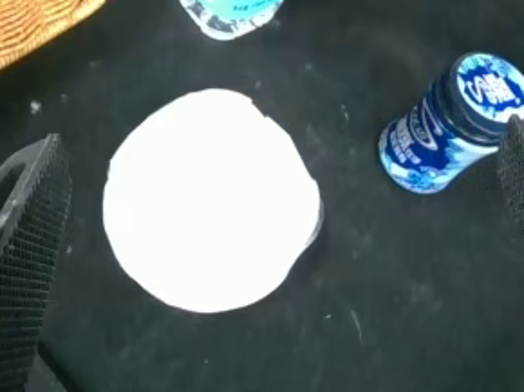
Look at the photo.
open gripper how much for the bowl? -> ~10.3 cm.
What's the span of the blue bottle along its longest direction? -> ~8.8 cm.
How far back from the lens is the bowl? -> ~27.8 cm.
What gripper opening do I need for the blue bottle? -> ~4.3 cm.
